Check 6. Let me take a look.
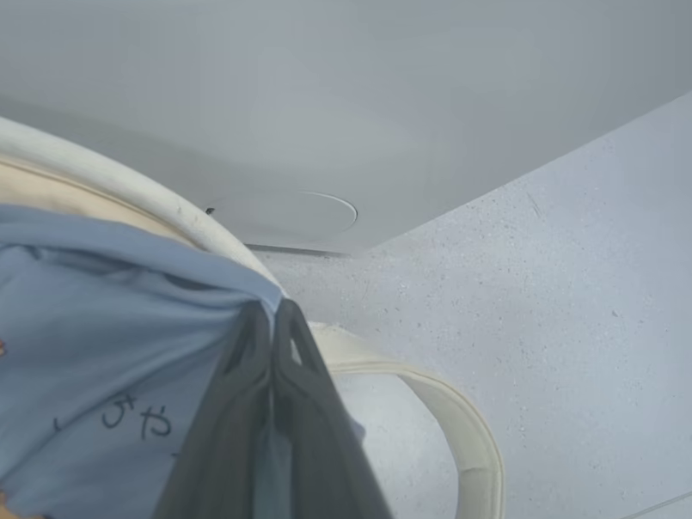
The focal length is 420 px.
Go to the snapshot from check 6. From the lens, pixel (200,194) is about 23cm away.
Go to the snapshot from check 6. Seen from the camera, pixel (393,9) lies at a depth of 12cm.
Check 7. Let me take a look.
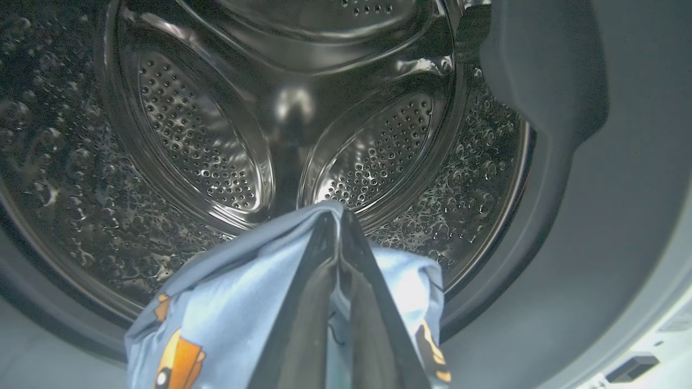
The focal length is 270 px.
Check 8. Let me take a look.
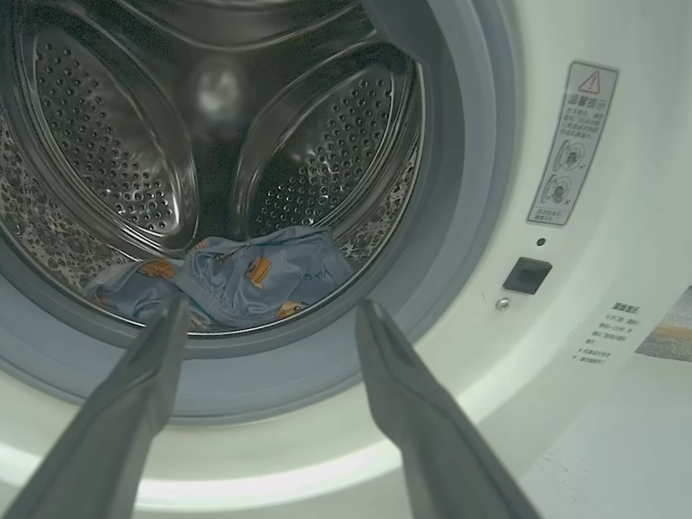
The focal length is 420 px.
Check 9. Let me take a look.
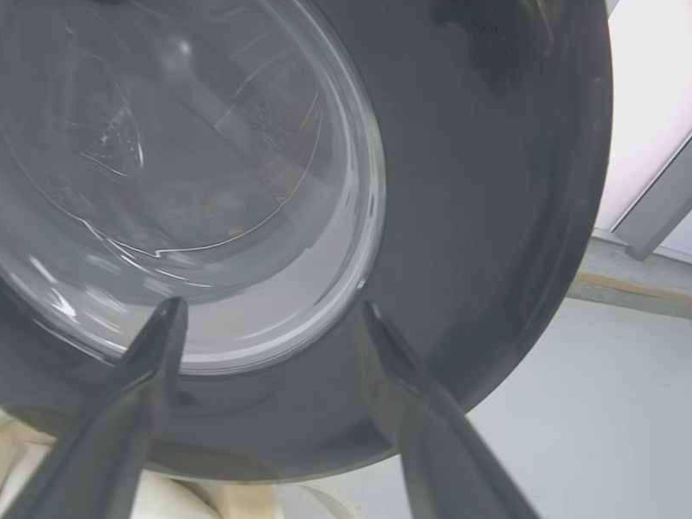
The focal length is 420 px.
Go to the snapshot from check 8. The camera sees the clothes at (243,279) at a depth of 40cm.
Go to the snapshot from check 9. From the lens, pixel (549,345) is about 139cm away.
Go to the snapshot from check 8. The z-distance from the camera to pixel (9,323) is 24cm.
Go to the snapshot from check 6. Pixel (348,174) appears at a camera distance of 23cm.
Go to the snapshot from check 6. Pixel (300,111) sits 17cm from the camera.
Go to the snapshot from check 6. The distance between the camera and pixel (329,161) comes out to 21cm.
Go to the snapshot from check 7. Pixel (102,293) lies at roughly 22cm from the camera.
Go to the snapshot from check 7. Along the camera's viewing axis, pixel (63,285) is 19cm out.
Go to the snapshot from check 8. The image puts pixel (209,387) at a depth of 30cm.
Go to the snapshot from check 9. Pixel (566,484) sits 96cm from the camera.
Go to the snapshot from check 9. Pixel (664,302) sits 189cm from the camera.
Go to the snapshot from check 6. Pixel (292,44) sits 13cm from the camera.
